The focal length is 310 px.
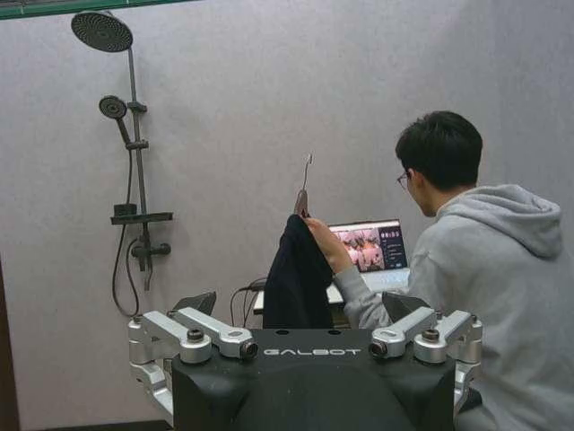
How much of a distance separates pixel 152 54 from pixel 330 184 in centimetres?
111.3

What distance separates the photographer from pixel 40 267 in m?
1.566

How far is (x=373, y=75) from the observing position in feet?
5.230

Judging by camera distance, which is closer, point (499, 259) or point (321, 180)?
point (499, 259)

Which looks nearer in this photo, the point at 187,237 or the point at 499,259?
the point at 499,259

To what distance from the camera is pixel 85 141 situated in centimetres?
156.3

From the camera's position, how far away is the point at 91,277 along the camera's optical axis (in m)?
1.562

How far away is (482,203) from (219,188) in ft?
3.860

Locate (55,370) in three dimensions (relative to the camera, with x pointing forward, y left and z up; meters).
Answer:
(1.573, 1.177, -0.845)

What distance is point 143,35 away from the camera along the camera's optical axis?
1569 mm

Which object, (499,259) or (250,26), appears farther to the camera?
(250,26)

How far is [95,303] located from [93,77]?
1139 millimetres

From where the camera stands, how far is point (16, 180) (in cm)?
156.5

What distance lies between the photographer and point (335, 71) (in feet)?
5.199

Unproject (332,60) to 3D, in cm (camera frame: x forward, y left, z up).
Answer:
(158.5, -23.1, 72.9)

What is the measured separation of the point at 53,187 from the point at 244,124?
1.018m

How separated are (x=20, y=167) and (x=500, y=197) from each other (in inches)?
79.76

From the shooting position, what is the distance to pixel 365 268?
1.361 metres

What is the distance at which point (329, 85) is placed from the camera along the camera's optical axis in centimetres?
158.2

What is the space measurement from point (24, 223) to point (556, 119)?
2512mm

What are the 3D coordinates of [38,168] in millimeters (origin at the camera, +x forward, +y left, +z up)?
(1564, 1259, 180)
